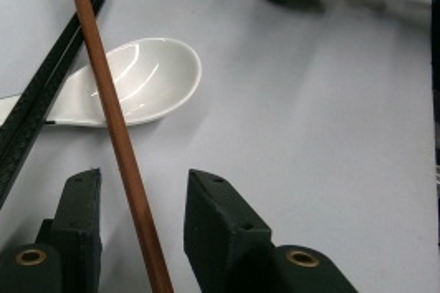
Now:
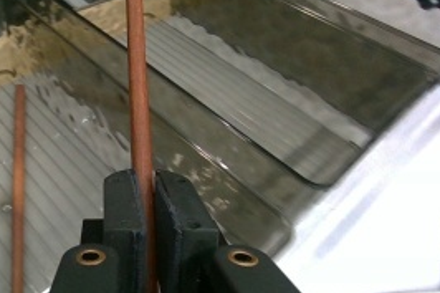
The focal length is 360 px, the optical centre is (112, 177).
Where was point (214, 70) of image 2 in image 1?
out of view
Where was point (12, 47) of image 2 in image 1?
out of view
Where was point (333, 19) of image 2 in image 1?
out of view
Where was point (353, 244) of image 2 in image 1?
out of view
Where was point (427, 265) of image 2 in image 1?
[8, 85]
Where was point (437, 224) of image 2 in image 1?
[45, 34]
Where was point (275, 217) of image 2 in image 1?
out of view
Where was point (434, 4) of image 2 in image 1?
out of view
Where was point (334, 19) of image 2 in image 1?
out of view
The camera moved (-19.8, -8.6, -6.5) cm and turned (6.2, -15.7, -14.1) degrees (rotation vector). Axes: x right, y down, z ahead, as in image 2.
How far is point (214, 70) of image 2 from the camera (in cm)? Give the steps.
In image 1: out of view, so can't triangulate
Depth by eye: about 34.1 cm
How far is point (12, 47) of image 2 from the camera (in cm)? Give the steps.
In image 1: out of view, so can't triangulate
Depth by eye: about 29.4 cm
